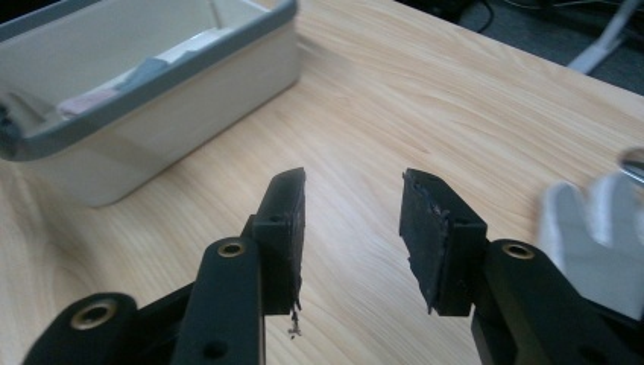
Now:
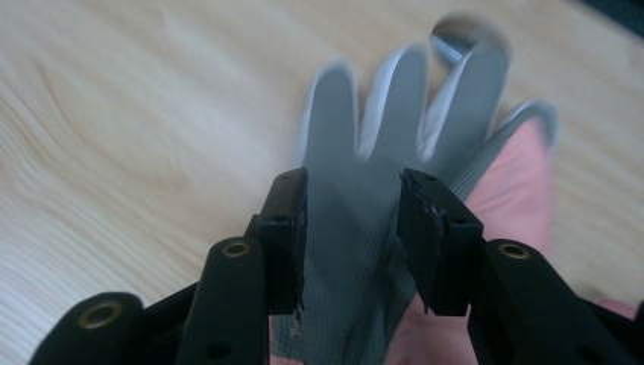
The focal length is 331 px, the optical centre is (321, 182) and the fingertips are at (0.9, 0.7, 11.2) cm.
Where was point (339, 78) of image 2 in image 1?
[568, 191]
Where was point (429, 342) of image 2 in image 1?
out of view
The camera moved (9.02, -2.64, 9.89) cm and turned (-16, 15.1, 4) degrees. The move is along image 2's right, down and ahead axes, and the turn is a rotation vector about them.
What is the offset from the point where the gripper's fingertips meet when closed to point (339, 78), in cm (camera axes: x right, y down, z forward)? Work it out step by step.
Match in image 1: (568, 191)
Lens distortion: small
With the camera's turn undone = (568, 191) rotated by (16, -15.1, -4) degrees = (455, 89)
Disparity in x = 455 − 339 = 116 px
Pixels from centre = 455 − 321 = 134 px
Depth = (focal length × move right − pixels from centre × move ahead) / disparity = (331 × 9.02 − 134 × 9.89) / 116 = (2985.62 − 1325.26) / 116 = 1660.36 / 116 = 14.3 cm
Right of the camera = (x − centre x) × depth / focal length = (339 − 321) × 14.3 / 331 = 0.8 cm
Down from the camera = (y − centre y) × depth / focal length = (78 − 182) × 14.3 / 331 = -4.5 cm
Offset = (right, down, depth) − fingertips = (0.8, -4.5, 14.3) − (0.9, 0.7, 11.2) = (-0.1, -5.2, 3.1) cm
Between the fingers? no
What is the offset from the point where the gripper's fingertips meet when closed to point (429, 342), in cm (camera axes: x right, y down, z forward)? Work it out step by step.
Match in image 1: out of view, so can't triangulate
Depth ≈ 12.2 cm
Right of the camera = (x − centre x) × depth / focal length = (429 − 321) × 12.2 / 331 = 4.0 cm
Down from the camera = (y − centre y) × depth / focal length = (342 − 182) × 12.2 / 331 = 5.9 cm
Offset = (right, down, depth) − fingertips = (4.0, 5.9, 12.2) − (0.9, 0.7, 11.2) = (3.1, 5.2, 1.0) cm
Between the fingers? no
